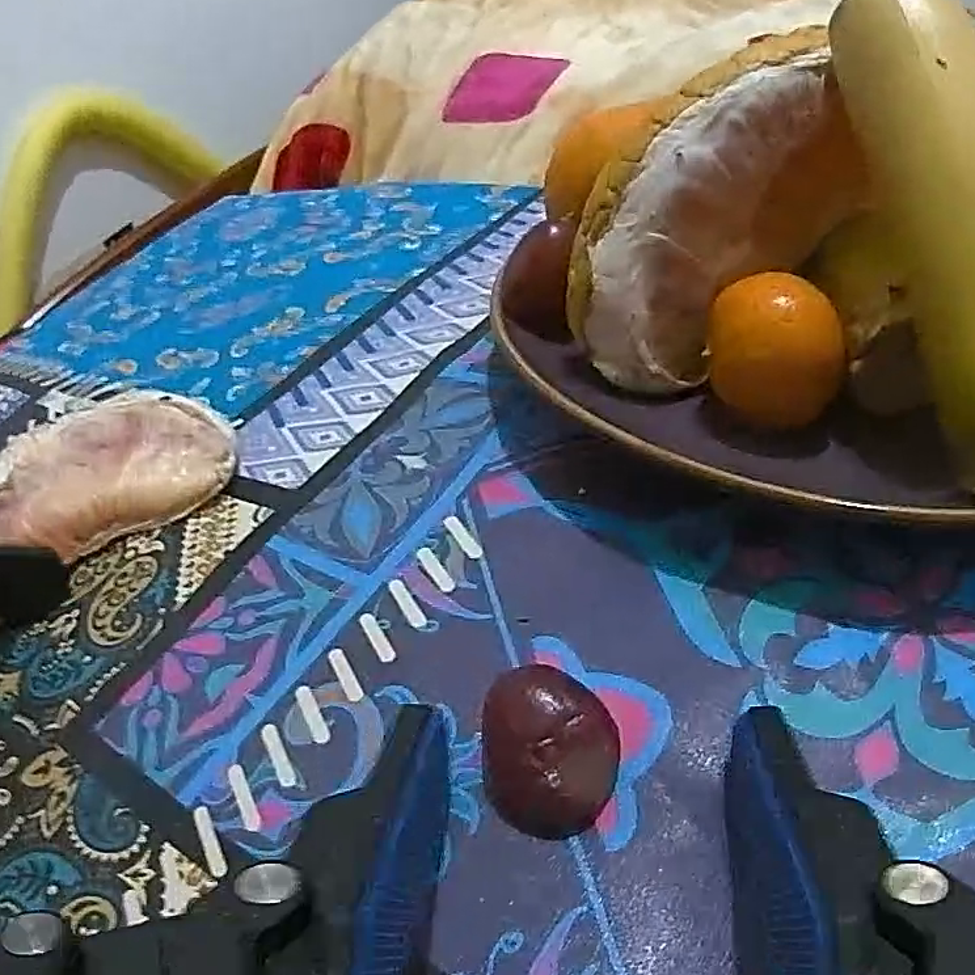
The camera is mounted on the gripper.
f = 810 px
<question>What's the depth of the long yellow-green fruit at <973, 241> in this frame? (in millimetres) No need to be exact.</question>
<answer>128</answer>
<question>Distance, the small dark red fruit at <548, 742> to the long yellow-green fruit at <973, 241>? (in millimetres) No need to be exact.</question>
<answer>113</answer>
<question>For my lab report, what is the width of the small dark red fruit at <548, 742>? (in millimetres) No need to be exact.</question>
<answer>21</answer>
